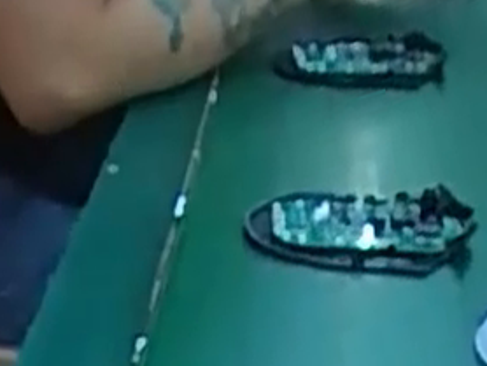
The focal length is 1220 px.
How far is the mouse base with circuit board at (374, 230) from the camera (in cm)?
63.8
